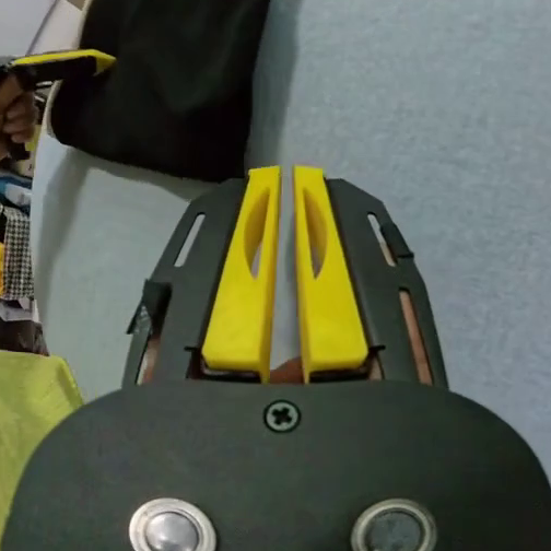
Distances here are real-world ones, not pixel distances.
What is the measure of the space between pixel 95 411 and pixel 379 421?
2.12 inches

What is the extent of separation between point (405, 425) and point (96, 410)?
0.06 metres

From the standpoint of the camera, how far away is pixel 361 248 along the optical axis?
0.276ft

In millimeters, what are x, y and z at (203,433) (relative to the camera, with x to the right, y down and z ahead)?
(-13, 29, 53)

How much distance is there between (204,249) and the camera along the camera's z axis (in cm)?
8.6

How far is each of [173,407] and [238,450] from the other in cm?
1.5

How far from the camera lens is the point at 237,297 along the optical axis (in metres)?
0.08

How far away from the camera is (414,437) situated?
0.05 metres

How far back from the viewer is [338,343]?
7.0cm

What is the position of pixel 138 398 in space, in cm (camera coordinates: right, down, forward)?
(-2.7, 2.6, 5.7)

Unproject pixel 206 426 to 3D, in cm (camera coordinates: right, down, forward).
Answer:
(-1.3, 2.8, 5.4)

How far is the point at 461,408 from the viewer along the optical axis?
0.05 metres

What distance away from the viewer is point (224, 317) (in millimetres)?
75

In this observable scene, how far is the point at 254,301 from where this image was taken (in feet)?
0.25

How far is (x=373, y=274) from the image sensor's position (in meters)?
0.08
